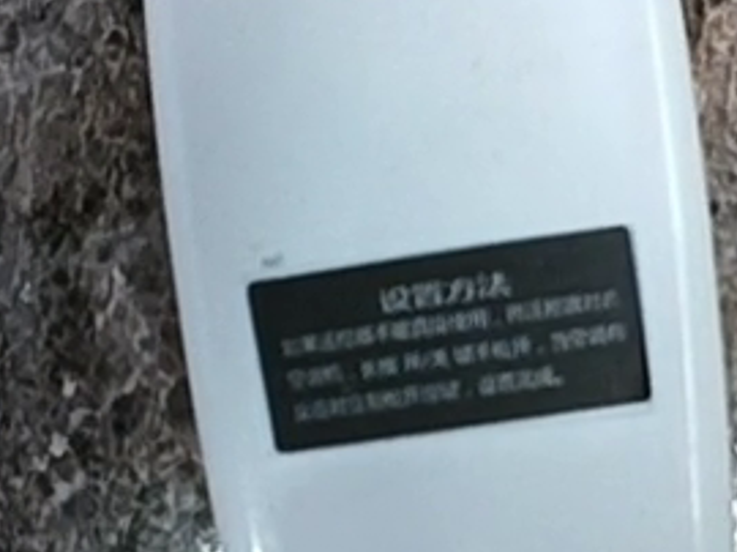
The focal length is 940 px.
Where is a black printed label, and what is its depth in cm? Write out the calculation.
Location: (498, 332)
Edge pixels: (262, 369), (640, 312)
Size in pixels = √((640 − 262)² + (369 − 312)²) = 382 px
Actual size ≈ 3.7 cm
Distance = focal length × actual size / size in pixels = 940 × 3.7 / 382 = 9.1 cm
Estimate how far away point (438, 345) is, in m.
0.088
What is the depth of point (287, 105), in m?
0.086
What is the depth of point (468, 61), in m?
0.084
